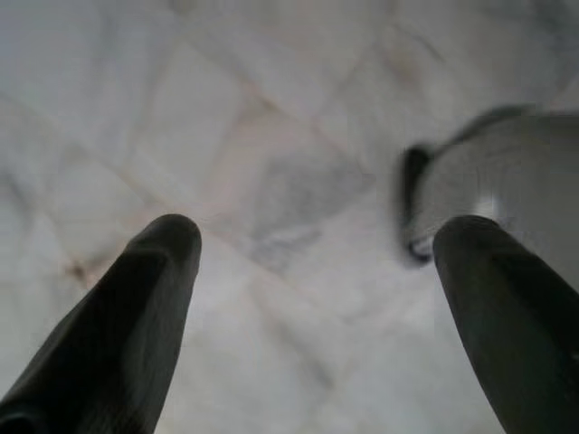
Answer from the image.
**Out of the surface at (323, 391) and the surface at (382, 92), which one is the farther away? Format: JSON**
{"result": "surface at (323, 391)"}

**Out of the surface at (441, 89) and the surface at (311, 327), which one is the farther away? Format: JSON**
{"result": "surface at (311, 327)"}

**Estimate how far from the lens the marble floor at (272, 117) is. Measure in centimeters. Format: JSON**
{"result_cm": 58.4}

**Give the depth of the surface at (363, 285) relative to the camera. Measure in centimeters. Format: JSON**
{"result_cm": 62.0}

